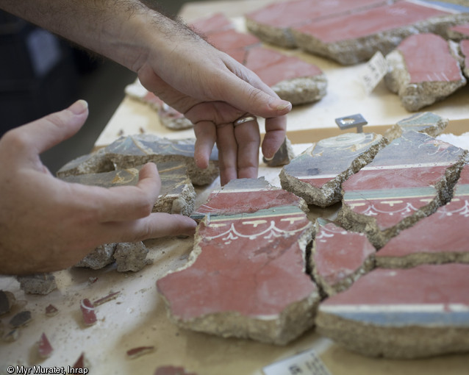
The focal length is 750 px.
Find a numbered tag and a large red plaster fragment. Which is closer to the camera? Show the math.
Numbered tag: at (373, 72), depth ≈ 112.0 cm
Large red plaster fragment: at (246, 270), depth ≈ 73.8 cm
Compare the depths: 73.8 < 112.0
Closer: large red plaster fragment
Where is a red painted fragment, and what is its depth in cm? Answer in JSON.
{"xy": [429, 59], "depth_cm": 108.9}
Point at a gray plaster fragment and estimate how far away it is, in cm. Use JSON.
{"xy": [418, 125], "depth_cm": 93.0}
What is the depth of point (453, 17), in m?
1.232
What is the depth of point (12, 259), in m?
0.732
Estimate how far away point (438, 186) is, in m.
0.803
